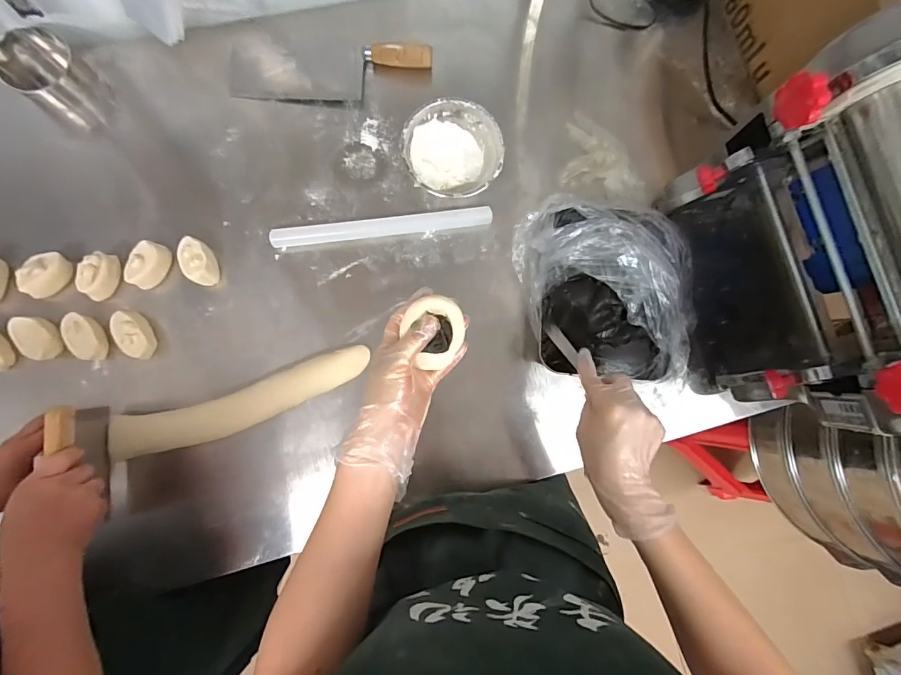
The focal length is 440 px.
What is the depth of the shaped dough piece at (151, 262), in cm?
62.0
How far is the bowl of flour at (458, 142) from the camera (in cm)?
66.0
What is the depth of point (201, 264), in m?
0.607
